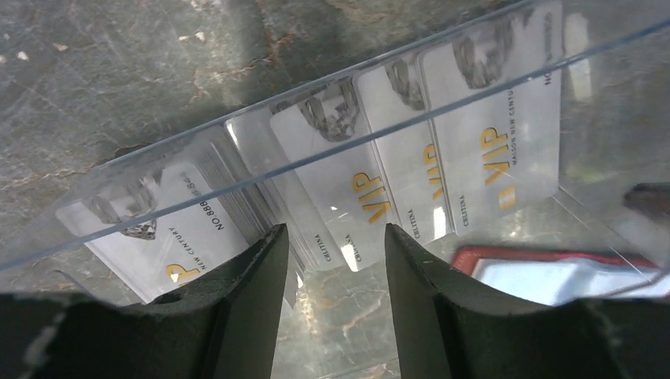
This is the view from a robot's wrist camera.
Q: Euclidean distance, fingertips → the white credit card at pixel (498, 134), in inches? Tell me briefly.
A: Looks like 3.2 inches.
